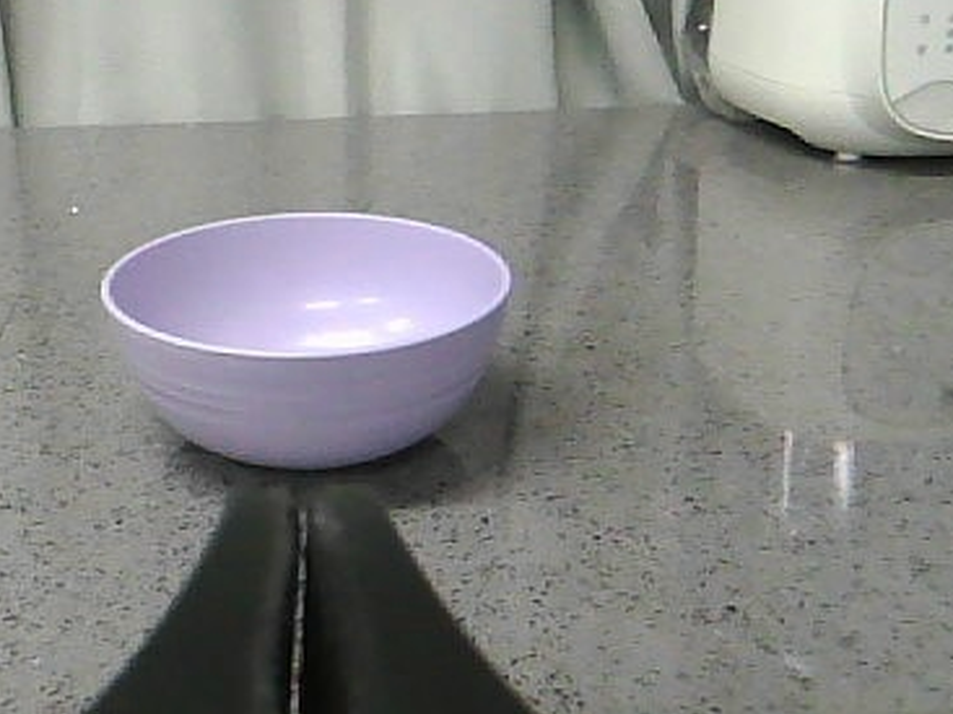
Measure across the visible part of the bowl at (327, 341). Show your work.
Actual size ≈ 11.4 cm
Opposite edges: (120, 341), (494, 341)
Apparent size = 494 − 120 = 374 px
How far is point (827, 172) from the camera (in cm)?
73.7
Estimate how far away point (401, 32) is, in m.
0.910
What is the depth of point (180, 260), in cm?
46.5
